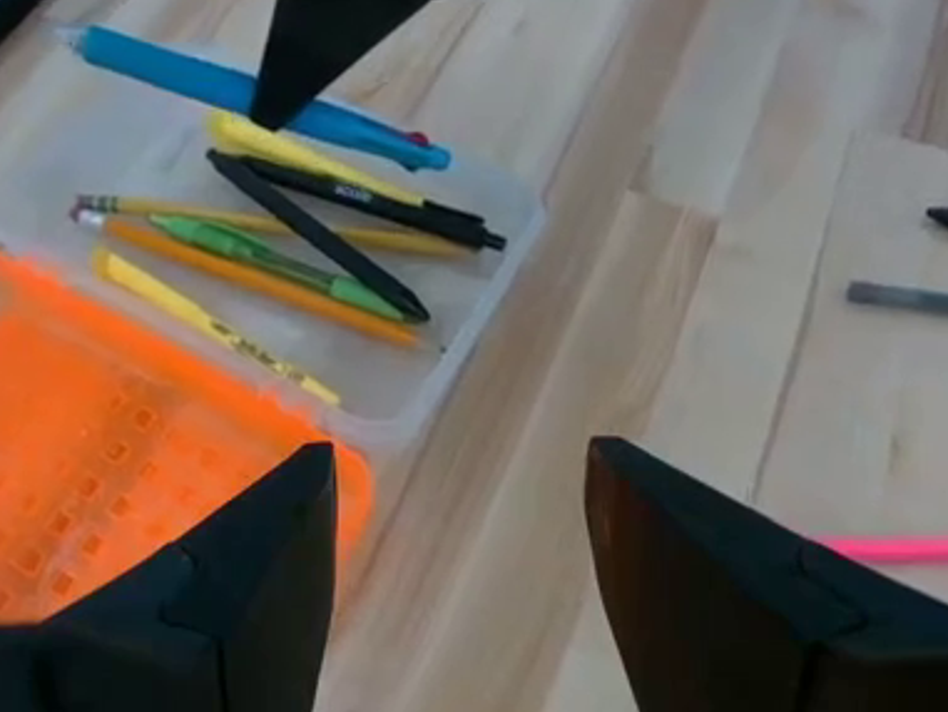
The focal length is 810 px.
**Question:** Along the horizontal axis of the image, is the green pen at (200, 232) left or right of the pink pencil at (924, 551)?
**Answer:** Left

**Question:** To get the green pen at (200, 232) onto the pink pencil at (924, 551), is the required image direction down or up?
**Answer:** Down

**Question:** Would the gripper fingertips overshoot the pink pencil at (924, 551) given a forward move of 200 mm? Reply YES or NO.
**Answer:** YES

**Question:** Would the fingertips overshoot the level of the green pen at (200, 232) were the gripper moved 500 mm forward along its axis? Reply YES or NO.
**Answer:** YES

